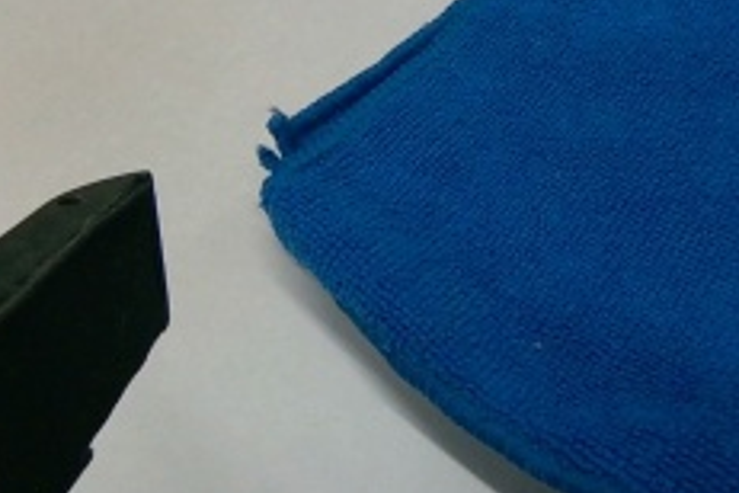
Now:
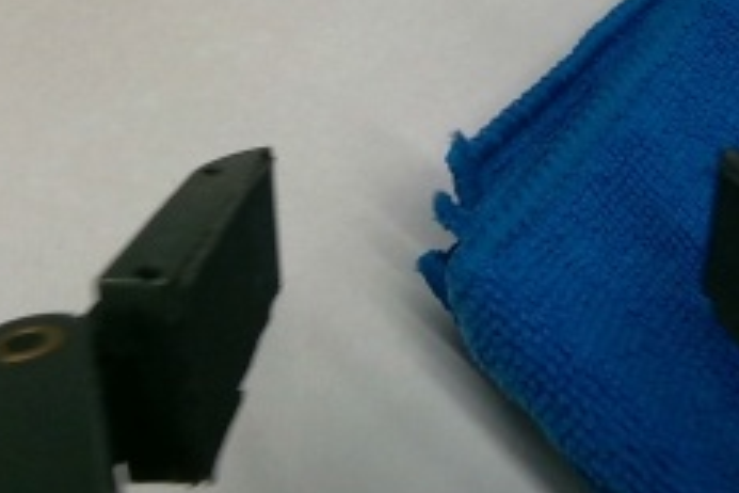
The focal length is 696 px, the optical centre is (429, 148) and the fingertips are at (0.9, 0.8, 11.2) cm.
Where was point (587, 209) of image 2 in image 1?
[364, 149]
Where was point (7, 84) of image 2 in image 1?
[22, 141]
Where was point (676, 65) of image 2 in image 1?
[446, 58]
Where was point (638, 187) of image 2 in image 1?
[402, 133]
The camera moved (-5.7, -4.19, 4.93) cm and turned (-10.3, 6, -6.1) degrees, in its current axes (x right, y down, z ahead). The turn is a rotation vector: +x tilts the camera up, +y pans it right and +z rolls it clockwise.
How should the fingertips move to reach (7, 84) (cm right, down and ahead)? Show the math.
In image 1: (22, 141)
Lens distortion: small
Without the rotation = (22, 141) rotated by (10.3, -6, 6.1) degrees = (-84, -43)
Disparity in y = -43 − 84 = -127 px
Pixels from centre = -43 − 148 = -191 px
Depth = (focal length × move down − pixels from centre × move ahead) ÷ disparity = (696 × (-4.19) − (-191) × 4.93) ÷ (-127) = (-2916.24 − (-941.63)) ÷ (-127) = -1974.61 ÷ (-127) = 15.5 cm
Right of the camera = (x − centre x) × depth ÷ focal length = (7 − 429) × 15.5 ÷ 696 = -9.4 cm
Down from the camera = (y − centre y) × depth ÷ focal length = (84 − 148) × 15.5 ÷ 696 = -1.4 cm
From the fingertips = (right, down, depth) − fingertips = (-9.4, -1.4, 15.5) − (0.9, 0.8, 11.2) = (-10.3, -2.2, 4.3) cm
Would closing now pinch that exact spot? no
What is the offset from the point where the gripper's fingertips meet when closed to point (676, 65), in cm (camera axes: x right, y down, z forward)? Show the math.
In image 1: (446, 58)
Lens distortion: small
Without the rotation = (446, 58) rotated by (10.3, -6, 6.1) degrees = (389, -75)
Disparity in x = 389 − 676 = -287 px
Pixels from centre = 389 − 429 = -40 px
Depth = (focal length × move right − pixels from centre × move ahead) ÷ disparity = (696 × (-5.7) − (-40) × 4.93) ÷ (-287) = (-3967.2 − (-197.2)) ÷ (-287) = -3770 ÷ (-287) = 13.1 cm
Right of the camera = (x − centre x) × depth ÷ focal length = (676 − 429) × 13.1 ÷ 696 = 4.6 cm
Down from the camera = (y − centre y) × depth ÷ focal length = (65 − 148) × 13.1 ÷ 696 = -1.6 cm
From the fingertips = (right, down, depth) − fingertips = (4.6, -1.6, 13.1) − (0.9, 0.8, 11.2) = (3.7, -2.4, 1.9) cm
Would closing now pinch that exact spot? no
